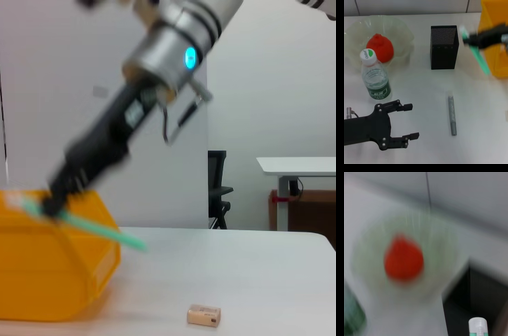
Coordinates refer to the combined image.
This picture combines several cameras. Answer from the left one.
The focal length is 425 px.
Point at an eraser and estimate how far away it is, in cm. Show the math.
Pixel: (204, 315)
Edges: (187, 313), (220, 318)
Size in pixels = sqrt((220 - 187)**2 + (318 - 313)**2) = 33 px
True size ~ 3.4 cm
Depth = focal length * true size / size in pixels = 425 * 3.4 / 33 = 43.8 cm
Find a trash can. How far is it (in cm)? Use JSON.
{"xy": [21, 273], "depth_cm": 45.2}
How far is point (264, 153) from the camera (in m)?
2.577
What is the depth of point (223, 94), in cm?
255.9
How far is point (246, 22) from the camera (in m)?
2.487
